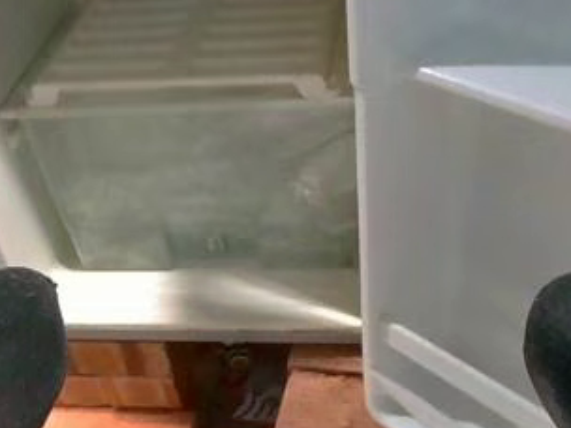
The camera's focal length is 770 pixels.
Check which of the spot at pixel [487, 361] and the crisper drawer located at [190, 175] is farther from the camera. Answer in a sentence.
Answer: Depth comparison of the spot at pixel [487, 361] and the crisper drawer located at [190, 175]: the farther is the crisper drawer located at [190, 175].
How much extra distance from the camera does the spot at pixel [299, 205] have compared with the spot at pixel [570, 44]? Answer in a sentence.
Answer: The spot at pixel [299, 205] is more remote from the camera than the spot at pixel [570, 44] by 397mm.
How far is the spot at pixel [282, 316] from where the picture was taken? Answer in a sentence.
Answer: From the lens, the spot at pixel [282, 316] is about 834mm away.
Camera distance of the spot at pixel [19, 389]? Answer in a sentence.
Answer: In this image, the depth of the spot at pixel [19, 389] is roughly 87mm.
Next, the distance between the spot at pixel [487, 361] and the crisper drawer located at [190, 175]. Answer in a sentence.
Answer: The segment joining the spot at pixel [487, 361] and the crisper drawer located at [190, 175] has a length of 392mm.
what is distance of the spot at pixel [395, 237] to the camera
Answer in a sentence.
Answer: Measured from the camera, the spot at pixel [395, 237] is 538mm away.
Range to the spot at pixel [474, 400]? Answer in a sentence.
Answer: Measured from the camera, the spot at pixel [474, 400] is 568mm away.
